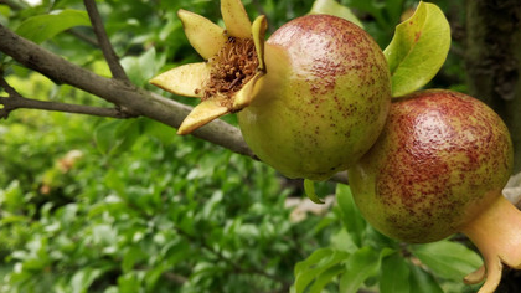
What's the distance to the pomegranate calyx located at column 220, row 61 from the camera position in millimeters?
Roughly 279 mm from the viewpoint.
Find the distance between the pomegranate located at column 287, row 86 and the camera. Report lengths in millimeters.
259 mm, roughly.
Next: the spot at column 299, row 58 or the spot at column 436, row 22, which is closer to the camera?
Pretty sure it's the spot at column 299, row 58.
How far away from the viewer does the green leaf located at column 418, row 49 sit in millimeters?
The green leaf located at column 418, row 49 sits about 308 mm away.
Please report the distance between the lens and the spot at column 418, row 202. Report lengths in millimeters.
The spot at column 418, row 202 sits about 280 mm away.
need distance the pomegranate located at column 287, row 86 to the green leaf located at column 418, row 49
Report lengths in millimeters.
Close to 82 mm.
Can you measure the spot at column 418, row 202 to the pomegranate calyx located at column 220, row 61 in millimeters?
Just about 101 mm.
